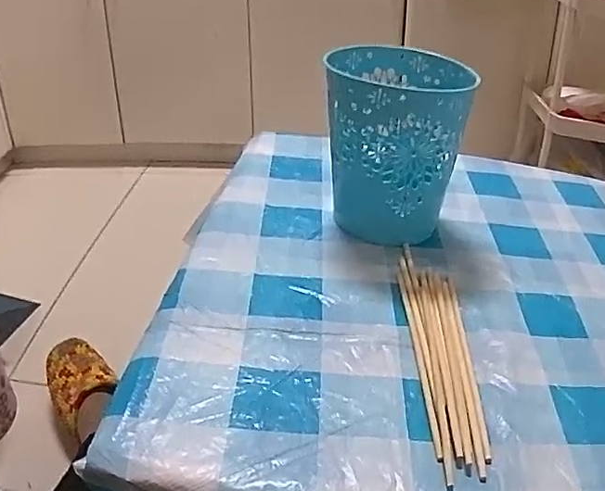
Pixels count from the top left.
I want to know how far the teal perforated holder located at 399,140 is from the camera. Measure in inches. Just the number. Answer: 18.7
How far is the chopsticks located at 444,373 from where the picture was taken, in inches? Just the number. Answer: 15.8
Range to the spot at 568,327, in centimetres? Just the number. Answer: 45.9
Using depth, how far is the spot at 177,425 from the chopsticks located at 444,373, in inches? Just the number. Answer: 7.7
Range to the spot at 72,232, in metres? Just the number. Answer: 1.357
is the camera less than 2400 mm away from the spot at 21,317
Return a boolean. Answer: true
